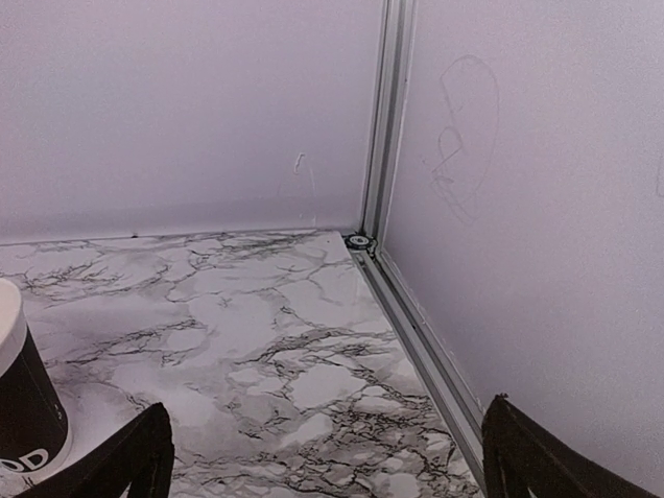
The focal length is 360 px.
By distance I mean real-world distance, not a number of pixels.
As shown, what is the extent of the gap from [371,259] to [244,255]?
0.16 meters

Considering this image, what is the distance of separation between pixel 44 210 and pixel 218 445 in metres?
0.44

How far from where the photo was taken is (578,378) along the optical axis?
19.2 centimetres

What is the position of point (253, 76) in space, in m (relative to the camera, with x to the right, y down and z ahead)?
(-0.097, -0.214, 0.406)

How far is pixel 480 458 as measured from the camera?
8.05 inches

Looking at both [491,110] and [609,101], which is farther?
[491,110]

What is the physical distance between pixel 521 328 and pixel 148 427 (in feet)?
0.87

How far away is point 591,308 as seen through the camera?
187mm

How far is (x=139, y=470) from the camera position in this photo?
7.2cm

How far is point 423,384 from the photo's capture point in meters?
0.27

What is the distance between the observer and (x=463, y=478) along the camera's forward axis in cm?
19.1

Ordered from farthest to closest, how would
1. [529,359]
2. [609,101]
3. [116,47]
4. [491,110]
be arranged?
[116,47] → [491,110] → [529,359] → [609,101]

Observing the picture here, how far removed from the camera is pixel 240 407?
233 mm

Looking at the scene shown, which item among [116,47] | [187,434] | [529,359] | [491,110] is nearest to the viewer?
[187,434]

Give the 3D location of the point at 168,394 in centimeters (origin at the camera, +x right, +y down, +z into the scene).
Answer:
(-12.0, 10.7, 23.2)

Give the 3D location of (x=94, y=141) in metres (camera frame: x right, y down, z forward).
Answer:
(-0.312, -0.141, 0.388)

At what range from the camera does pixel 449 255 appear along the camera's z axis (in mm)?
360

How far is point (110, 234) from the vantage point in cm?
45.2

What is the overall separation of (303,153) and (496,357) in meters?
0.34

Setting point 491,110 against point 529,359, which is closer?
point 529,359

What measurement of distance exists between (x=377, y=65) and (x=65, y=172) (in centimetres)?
45.0

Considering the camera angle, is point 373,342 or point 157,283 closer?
point 373,342

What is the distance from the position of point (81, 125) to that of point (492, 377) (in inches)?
21.65
